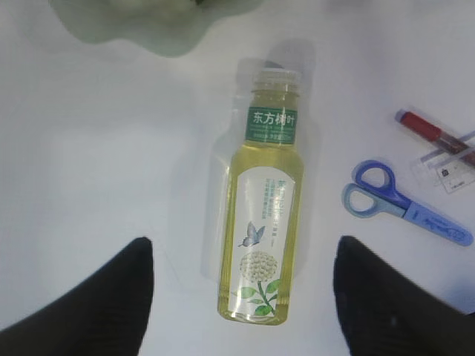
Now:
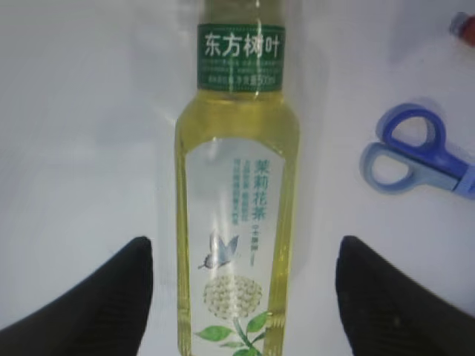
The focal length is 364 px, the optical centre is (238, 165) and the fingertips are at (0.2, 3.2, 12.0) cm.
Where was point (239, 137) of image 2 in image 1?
[269, 167]
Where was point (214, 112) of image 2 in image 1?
[255, 152]
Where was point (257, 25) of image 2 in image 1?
[283, 109]
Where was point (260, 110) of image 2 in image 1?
[281, 153]
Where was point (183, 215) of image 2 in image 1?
[232, 212]
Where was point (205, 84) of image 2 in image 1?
[251, 137]
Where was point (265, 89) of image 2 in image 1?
[285, 142]
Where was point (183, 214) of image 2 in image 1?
[232, 211]
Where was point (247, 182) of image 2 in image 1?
[272, 193]
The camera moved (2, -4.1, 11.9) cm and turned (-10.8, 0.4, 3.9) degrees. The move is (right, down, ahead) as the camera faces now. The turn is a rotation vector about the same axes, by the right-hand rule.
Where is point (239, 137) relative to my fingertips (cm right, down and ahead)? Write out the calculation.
In image 1: (269, 167)
Lens distortion: small
Without the rotation = (269, 167) rotated by (10.8, -0.4, -3.9) degrees = (265, 96)
Disparity in y = 96 − 137 = -41 px
Pixels from centre = 96 − 165 = -69 px
Depth = (focal length × move down − pixels from centre × move ahead) / disparity = (364 × (-4.1) − (-69) × 11.9) / (-41) = (-1492.4 − (-821.1)) / (-41) = -671.3 / (-41) = 16.4 cm
Right of the camera = (x − centre x) × depth / focal length = (239 − 238) × 16.4 / 364 = 0.0 cm
Down from the camera = (y − centre y) × depth / focal length = (137 − 165) × 16.4 / 364 = -1.3 cm
From the fingertips = (right, down, depth) − fingertips = (0.0, -1.3, 16.4) − (0.2, 3.2, 12.0) = (-0.2, -4.5, 4.4) cm
Between the fingers? no
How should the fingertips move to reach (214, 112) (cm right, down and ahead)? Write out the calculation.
In image 1: (255, 152)
Lens distortion: small
Without the rotation = (255, 152) rotated by (10.8, -0.4, -3.9) degrees = (250, 81)
Disparity in x = 250 − 214 = 36 px
Pixels from centre = 250 − 238 = 12 px
Depth = (focal length × move right − pixels from centre × move ahead) / disparity = (364 × 2 − 12 × 11.9) / 36 = (728 − 142.8) / 36 = 585.2 / 36 = 16.3 cm
Right of the camera = (x − centre x) × depth / focal length = (214 − 238) × 16.3 / 364 = -1.1 cm
Down from the camera = (y − centre y) × depth / focal length = (112 − 165) × 16.3 / 364 = -2.4 cm
From the fingertips = (right, down, depth) − fingertips = (-1.1, -2.4, 16.3) − (0.2, 3.2, 12.0) = (-1.3, -5.6, 4.3) cm
Between the fingers? no
